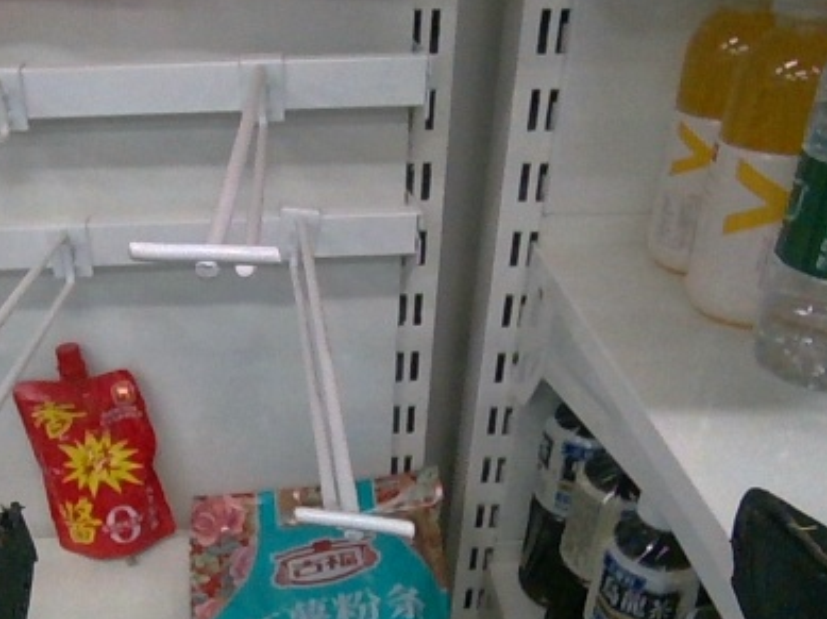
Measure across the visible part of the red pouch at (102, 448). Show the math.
Physical size ≈ 8.8 cm
Edges: (41, 468), (152, 432)
Size in the image = sqrt((152 - 41)^2 + (468 - 432)^2) = 117 px
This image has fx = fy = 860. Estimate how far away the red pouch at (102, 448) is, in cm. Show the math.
Distance = focal length * physical size / size in the image = 860 * 8.8 / 117 = 64.7 cm
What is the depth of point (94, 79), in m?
0.494
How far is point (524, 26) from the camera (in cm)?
52.8
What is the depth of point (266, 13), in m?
0.506
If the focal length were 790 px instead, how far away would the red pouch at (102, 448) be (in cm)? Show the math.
Distance = focal length * physical size / size in the image = 790 * 8.8 / 117 = 59.4 cm
